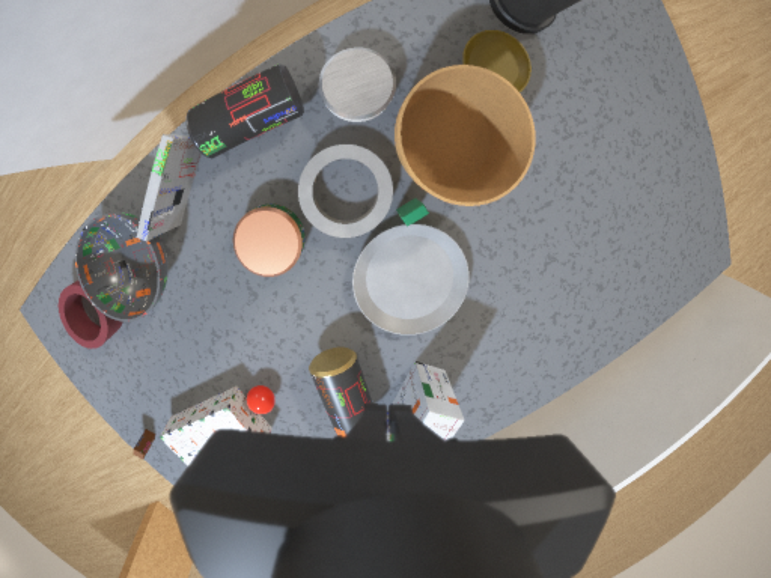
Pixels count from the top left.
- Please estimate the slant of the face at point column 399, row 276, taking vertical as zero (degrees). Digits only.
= 90
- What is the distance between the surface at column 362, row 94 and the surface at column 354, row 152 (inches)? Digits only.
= 2.7
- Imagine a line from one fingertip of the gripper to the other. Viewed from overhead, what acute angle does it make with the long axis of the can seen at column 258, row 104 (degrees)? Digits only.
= 24
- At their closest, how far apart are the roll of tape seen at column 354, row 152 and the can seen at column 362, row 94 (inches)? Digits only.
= 1.1
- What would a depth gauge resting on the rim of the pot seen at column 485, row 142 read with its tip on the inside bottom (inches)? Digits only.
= 3.8
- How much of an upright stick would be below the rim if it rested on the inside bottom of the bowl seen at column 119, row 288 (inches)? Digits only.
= 2.5
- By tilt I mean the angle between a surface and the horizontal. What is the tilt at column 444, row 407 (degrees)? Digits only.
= 89
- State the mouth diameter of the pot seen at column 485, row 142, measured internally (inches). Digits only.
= 5.2
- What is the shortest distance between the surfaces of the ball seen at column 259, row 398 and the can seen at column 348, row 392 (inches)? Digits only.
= 2.9
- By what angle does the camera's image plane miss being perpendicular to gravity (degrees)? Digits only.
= 21
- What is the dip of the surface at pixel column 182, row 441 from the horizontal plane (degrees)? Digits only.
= 0
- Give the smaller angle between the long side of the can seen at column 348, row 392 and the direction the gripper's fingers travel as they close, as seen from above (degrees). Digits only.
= 73
